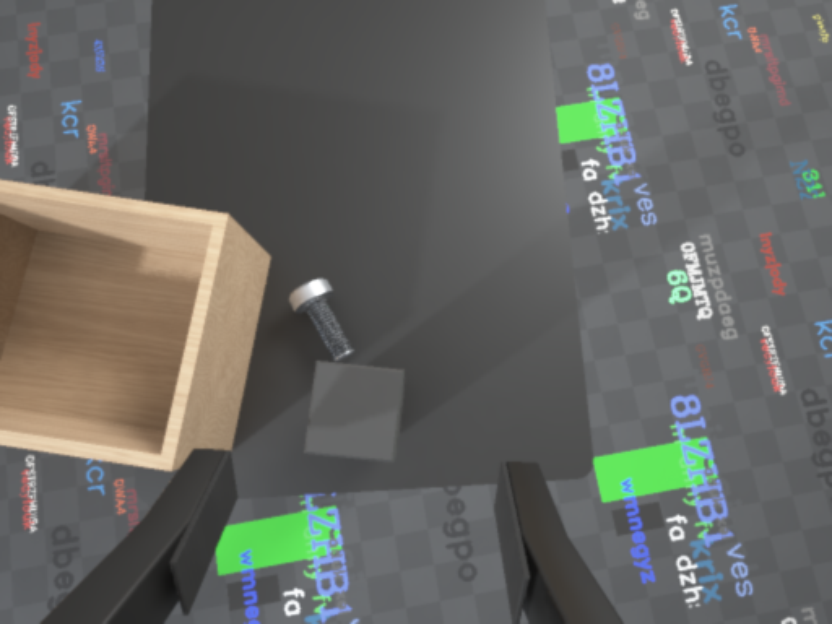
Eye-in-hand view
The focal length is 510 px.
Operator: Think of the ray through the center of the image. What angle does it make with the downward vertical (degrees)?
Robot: roughly 9 degrees
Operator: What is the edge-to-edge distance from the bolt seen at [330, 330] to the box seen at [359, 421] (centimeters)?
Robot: roughly 0.9 centimetres
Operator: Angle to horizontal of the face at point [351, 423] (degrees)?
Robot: roughly 0 degrees
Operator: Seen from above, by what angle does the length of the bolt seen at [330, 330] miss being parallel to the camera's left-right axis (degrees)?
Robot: roughly 60 degrees
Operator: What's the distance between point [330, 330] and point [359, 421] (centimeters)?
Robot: roughly 10.9 centimetres
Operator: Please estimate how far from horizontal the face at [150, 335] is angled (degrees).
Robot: roughly 0 degrees
